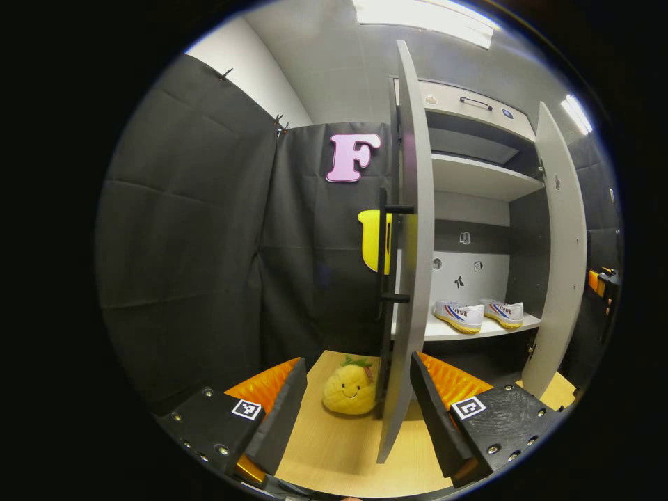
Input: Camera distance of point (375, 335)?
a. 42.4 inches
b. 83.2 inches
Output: a. 42.4 inches
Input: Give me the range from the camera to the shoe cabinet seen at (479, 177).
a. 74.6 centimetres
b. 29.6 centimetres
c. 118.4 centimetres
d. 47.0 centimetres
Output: d. 47.0 centimetres
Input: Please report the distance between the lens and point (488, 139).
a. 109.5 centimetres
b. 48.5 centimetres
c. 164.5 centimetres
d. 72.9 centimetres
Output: b. 48.5 centimetres
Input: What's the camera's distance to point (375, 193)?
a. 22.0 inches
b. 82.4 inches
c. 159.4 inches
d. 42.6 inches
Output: d. 42.6 inches
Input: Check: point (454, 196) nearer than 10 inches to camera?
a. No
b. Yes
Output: a. No
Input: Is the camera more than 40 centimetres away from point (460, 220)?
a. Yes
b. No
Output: a. Yes
